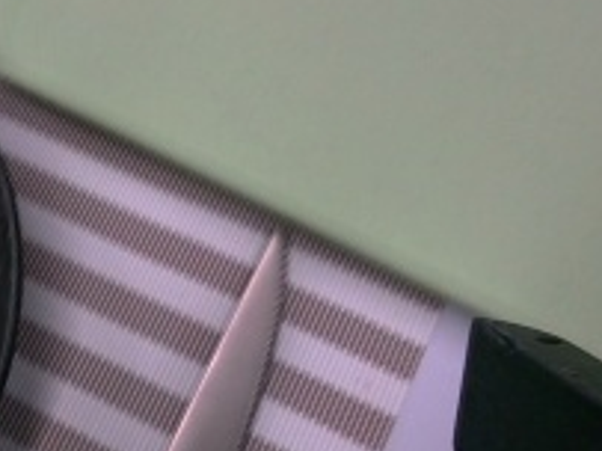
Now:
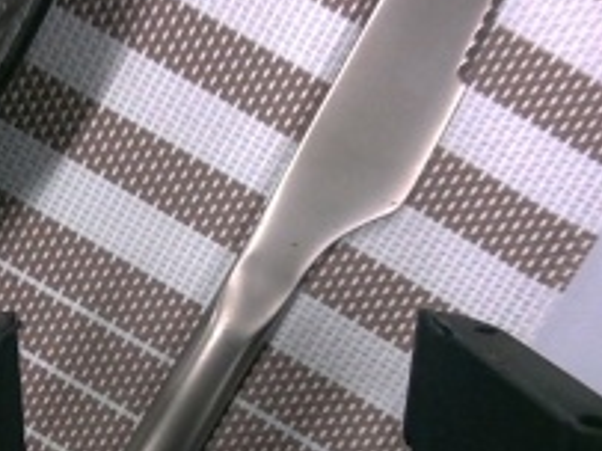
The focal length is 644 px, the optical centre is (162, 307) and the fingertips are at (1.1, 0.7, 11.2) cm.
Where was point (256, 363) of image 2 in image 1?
out of view
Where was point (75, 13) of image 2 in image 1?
[2, 433]
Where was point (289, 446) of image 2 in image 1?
out of view
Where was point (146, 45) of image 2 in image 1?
out of view
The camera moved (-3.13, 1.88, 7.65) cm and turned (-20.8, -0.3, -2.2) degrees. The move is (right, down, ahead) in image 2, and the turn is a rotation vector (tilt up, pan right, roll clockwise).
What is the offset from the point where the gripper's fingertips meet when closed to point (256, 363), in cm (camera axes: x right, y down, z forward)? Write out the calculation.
Match in image 1: out of view, so can't triangulate
Depth by eye ≈ 12.1 cm
Right of the camera = (x - centre x) · depth / focal length = (256 - 162) · 12.1 / 644 = 1.8 cm
Down from the camera = (y - centre y) · depth / focal length = (363 - 307) · 12.1 / 644 = 1.1 cm
From the fingertips = (right, down, depth) - fingertips = (1.8, 1.1, 12.1) - (1.1, 0.7, 11.2) = (0.7, 0.4, 0.9) cm
If I closed now, would that point be between the fingertips? maybe
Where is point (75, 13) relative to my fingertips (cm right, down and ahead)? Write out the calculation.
Match in image 1: (2, 433)
Lens distortion: small
Without the rotation = (2, 433) rotated by (20.8, 0.3, 2.2) degrees = (6, 190)
Shift in y = 190 - 13 = 177 px
Pixels from centre = 190 - 307 = -117 px
Depth = (focal length · move down - pixels from centre · move ahead) / shift = (644 · 1.88 - (-117) · 7.65) / 177 = (1210.72 - (-895.05)) / 177 = 2105.77 / 177 = 11.9 cm
Right of the camera = (x - centre x) · depth / focal length = (75 - 162) · 11.9 / 644 = -1.6 cm
Down from the camera = (y - centre y) · depth / focal length = (13 - 307) · 11.9 / 644 = -5.4 cm
From the fingertips = (right, down, depth) - fingertips = (-1.6, -5.4, 11.9) - (1.1, 0.7, 11.2) = (-2.7, -6.1, 0.7) cm
If I closed now, would that point be between the fingertips? no
